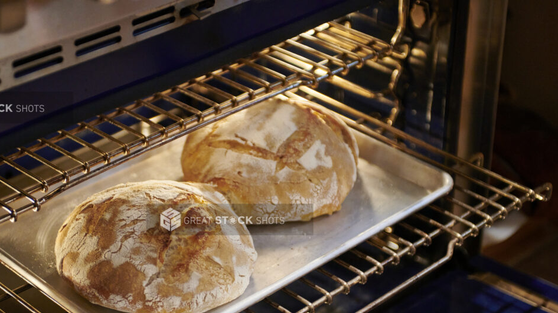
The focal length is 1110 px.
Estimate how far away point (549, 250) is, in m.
1.599
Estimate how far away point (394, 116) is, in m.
1.547
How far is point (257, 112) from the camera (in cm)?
146.7
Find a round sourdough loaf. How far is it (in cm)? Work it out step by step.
Location: (152, 251)
Endpoints: (55, 242), (255, 257)
Size in pixels = √((255 − 55)² + (257 − 242)²) = 201 px
True size ≈ 23.1 cm
Distance from the camera = focal length × true size ÷ size in pixels = 1110 × 23.1 ÷ 201 = 127.6 cm
